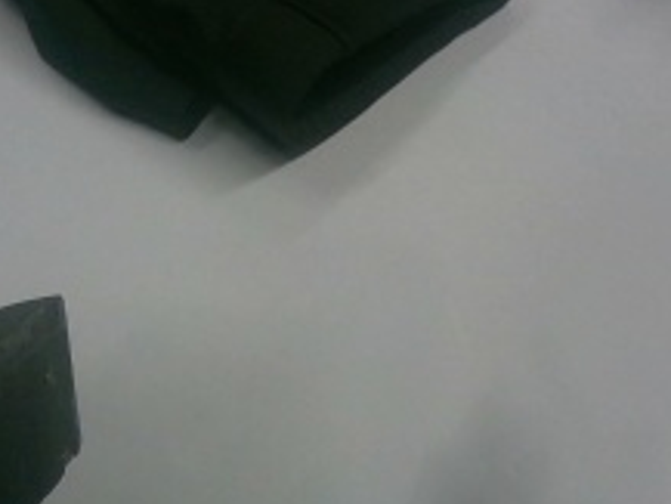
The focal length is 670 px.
Measure the surface at [81, 338] to the surface at [267, 434], straight line.
(a) 210mm
(b) 102mm
(c) 49mm
(d) 433mm
(c) 49mm
So how far away from us is the surface at [653, 354] in this picture?
(a) 52mm
(b) 355mm
(c) 187mm
(d) 99mm
(c) 187mm
Check whether the surface at [88, 199] lies at a greater depth than the surface at [267, 434].
(a) Yes
(b) No
(a) Yes
depth from camera for the surface at [270, 78]
(a) 185mm
(b) 99mm
(a) 185mm
Report the depth value at the surface at [477, 119].
(a) 894mm
(b) 464mm
(c) 241mm
(c) 241mm
depth of the surface at [462, 462]
(a) 155mm
(b) 316mm
(a) 155mm
